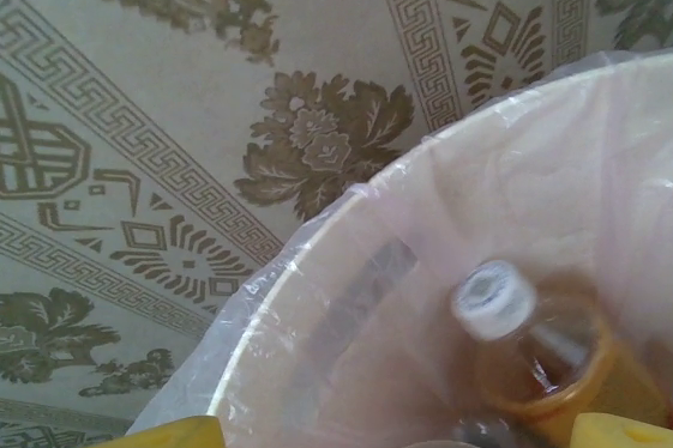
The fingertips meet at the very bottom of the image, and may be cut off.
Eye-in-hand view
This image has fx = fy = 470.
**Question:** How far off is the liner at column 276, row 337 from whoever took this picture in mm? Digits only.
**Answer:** 136

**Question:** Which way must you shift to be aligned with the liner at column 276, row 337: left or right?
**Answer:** left

